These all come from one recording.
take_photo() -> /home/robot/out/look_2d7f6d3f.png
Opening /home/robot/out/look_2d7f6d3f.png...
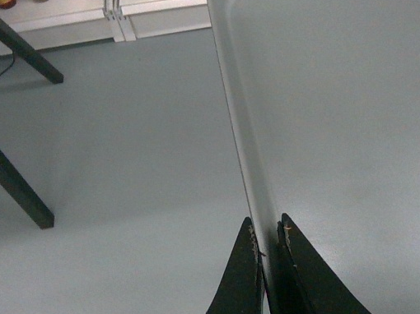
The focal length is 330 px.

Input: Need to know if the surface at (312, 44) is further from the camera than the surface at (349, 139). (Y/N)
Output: Y
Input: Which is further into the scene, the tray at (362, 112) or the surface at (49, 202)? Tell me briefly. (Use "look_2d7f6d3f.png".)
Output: The farther one is the surface at (49, 202).
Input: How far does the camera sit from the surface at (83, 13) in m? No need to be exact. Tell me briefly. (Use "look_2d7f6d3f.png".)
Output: Approximately 1.21 meters.
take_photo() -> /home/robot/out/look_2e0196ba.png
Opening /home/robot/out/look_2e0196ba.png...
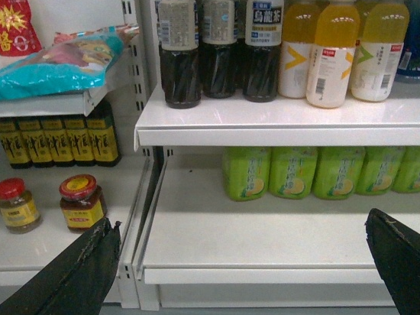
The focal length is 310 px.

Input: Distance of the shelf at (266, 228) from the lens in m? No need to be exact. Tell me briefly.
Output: Estimated at 0.66 meters.
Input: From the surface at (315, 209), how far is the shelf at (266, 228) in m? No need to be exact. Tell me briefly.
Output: 0.14 meters or so.
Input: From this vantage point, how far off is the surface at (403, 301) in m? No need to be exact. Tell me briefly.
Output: The camera is 0.08 meters from the surface at (403, 301).
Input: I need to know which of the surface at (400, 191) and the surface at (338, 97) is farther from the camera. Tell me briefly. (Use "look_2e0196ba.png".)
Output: The surface at (400, 191) sits farther back.
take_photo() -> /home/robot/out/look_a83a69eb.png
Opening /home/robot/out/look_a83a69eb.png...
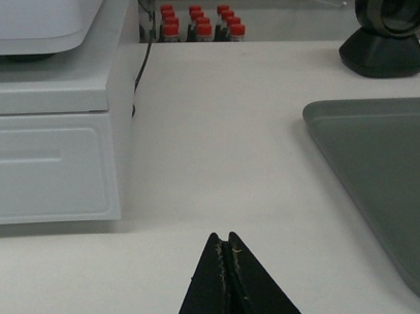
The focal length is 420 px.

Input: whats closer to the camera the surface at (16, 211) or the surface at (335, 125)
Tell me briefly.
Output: the surface at (16, 211)
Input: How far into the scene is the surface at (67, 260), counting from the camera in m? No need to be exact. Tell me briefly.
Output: That's 0.27 meters.
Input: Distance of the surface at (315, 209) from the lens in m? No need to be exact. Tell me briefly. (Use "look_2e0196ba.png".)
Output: Looks like 0.71 meters.
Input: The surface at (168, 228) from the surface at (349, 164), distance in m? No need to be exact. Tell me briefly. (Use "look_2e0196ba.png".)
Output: Straight line: 0.42 meters.
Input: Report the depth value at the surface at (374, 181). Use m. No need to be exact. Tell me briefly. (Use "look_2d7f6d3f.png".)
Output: Roughly 0.11 meters from the viewpoint.
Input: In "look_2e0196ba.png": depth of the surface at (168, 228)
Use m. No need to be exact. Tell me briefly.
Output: Maybe 0.67 meters.
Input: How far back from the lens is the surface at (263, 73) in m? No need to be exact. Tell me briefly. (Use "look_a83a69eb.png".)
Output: The surface at (263, 73) sits about 0.57 meters away.
